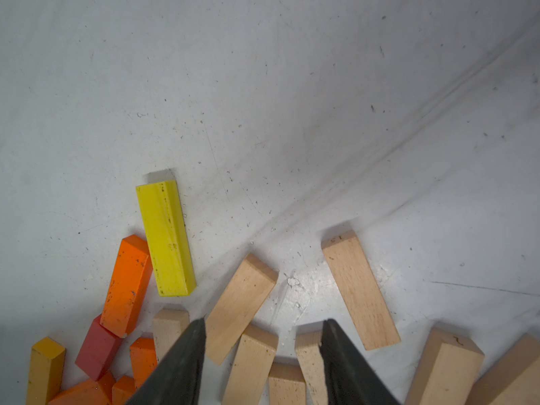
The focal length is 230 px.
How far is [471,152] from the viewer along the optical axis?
0.467 feet

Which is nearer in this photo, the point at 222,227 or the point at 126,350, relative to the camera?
the point at 222,227

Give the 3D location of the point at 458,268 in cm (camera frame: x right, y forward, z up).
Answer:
(12.4, 15.4, -4.0)

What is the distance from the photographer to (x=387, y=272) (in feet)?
0.535

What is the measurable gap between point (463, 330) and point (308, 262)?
0.111 metres

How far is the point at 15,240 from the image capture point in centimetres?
23.6

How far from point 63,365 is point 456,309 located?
382mm

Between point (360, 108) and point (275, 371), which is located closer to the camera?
point (360, 108)

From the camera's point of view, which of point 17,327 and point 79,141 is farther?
point 17,327

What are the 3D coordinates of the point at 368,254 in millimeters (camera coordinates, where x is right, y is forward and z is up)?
(70, 164, -34)

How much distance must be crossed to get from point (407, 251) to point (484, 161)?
0.068 m

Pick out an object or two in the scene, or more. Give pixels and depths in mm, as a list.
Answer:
- plain wooden blocks (239, 305): 175 mm
- yellow block (168, 238): 179 mm

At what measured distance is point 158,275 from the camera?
7.35 inches

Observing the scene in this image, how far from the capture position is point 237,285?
173 millimetres

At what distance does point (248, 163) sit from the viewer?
0.563ft

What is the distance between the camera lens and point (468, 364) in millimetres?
148

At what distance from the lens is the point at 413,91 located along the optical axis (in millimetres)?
143

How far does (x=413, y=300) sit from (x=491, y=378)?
0.207ft
